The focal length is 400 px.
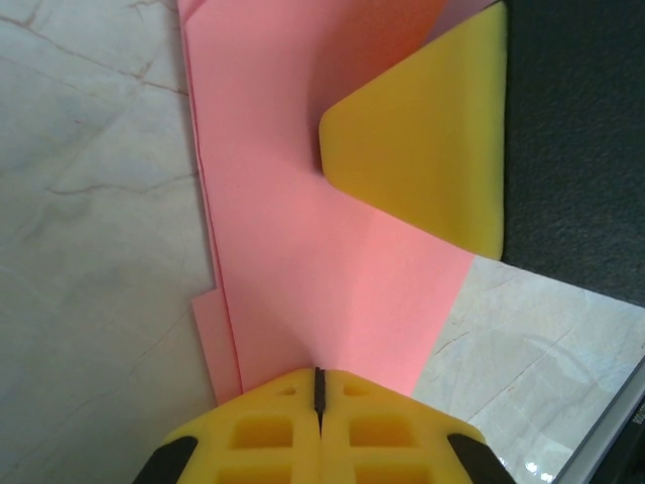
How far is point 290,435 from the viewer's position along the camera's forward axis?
0.07m

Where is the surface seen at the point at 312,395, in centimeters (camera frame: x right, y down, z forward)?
(-0.1, 3.0, 7.7)

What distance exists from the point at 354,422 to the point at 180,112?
6.1cm

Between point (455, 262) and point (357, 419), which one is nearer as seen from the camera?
point (357, 419)

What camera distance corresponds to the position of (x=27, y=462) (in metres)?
0.06

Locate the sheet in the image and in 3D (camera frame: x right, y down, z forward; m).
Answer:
(323, 242), at (0.001, 0.000, 0.090)

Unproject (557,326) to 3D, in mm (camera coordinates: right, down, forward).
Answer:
(116, 40, 188)

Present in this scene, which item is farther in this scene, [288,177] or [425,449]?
[288,177]

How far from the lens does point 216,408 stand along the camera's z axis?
2.83 inches

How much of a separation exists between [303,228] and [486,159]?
0.138 feet

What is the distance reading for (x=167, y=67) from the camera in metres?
0.06

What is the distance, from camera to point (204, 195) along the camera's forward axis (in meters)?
0.07

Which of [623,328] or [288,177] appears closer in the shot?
[288,177]

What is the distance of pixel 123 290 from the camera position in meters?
0.07

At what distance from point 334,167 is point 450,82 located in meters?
0.03

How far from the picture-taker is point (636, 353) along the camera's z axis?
29.4 cm

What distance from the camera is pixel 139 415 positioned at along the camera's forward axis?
0.230ft

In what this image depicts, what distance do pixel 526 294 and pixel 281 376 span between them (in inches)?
4.72
